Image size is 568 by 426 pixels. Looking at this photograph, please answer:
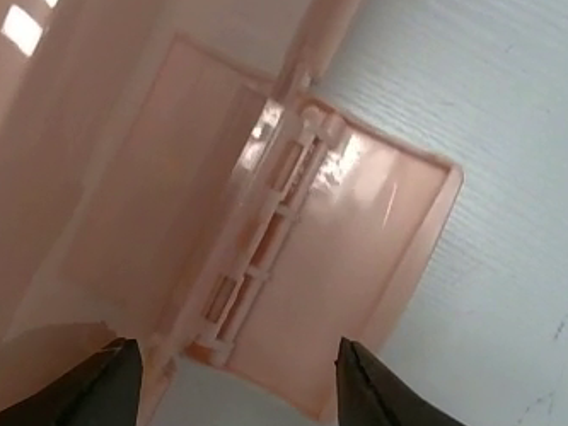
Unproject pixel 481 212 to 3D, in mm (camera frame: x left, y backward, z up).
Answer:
(-86, -295, 0)

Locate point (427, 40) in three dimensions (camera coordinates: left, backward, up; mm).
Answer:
(-61, -296, 73)

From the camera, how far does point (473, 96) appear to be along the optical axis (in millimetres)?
295

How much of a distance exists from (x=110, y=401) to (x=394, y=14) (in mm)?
228

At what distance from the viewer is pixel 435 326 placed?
0.295m

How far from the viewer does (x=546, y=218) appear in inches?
11.55

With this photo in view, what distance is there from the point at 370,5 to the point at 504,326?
151 millimetres

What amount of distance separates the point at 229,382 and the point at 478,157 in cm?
14.8

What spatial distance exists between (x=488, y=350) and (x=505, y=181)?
7.4cm

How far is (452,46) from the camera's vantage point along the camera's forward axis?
11.65 inches

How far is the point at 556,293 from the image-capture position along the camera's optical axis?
293 millimetres

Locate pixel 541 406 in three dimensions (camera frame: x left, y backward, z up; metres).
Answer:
(-0.115, -0.292, -0.086)

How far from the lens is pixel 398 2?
0.974ft

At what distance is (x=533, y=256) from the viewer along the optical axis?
293 mm

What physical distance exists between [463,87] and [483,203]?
5.1 centimetres

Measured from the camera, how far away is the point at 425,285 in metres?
0.295

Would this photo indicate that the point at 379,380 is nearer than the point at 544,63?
Yes

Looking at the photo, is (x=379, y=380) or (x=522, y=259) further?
(x=522, y=259)

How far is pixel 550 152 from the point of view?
29.4cm

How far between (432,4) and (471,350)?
0.495ft
